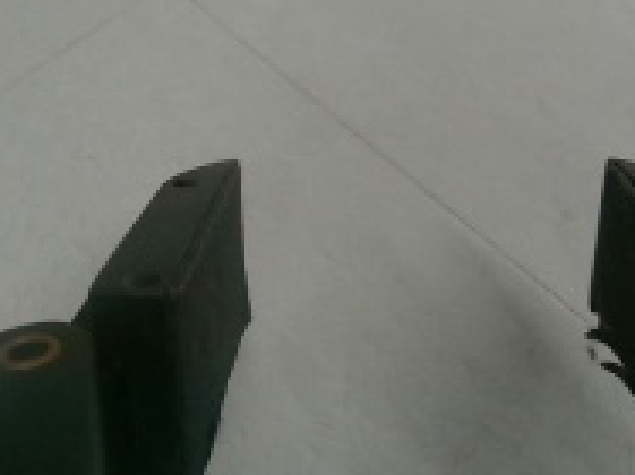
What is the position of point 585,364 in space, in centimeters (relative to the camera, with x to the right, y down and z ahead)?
(4.4, 2.1, 12.0)

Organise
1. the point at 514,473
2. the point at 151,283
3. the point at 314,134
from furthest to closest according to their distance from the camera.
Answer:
the point at 314,134 > the point at 514,473 > the point at 151,283

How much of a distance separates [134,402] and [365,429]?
0.053 m

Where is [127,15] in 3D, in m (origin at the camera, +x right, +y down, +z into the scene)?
(-0.038, -0.045, 0.148)

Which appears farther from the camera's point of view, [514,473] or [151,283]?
[514,473]

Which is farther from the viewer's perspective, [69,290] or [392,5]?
[392,5]

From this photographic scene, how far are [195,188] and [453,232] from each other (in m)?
0.056

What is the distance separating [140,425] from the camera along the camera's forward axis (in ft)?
0.234

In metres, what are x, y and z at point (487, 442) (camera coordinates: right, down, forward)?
(0.026, 0.031, 0.115)

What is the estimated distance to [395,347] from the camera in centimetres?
12.1

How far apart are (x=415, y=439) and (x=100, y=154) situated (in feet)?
0.242

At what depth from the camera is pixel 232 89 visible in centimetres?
14.1

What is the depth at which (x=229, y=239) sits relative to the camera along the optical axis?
3.54 inches

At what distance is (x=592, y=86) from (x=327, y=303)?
7.0 cm

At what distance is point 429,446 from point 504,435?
12 mm

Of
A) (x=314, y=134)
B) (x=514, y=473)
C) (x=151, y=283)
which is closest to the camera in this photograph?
(x=151, y=283)

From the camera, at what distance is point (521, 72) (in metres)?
0.144

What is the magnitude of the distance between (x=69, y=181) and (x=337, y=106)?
0.165 ft

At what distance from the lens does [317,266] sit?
4.97 inches

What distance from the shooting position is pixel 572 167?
135 mm

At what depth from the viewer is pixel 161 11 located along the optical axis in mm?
149

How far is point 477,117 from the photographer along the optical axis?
0.139 meters

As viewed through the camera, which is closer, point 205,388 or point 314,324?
point 205,388
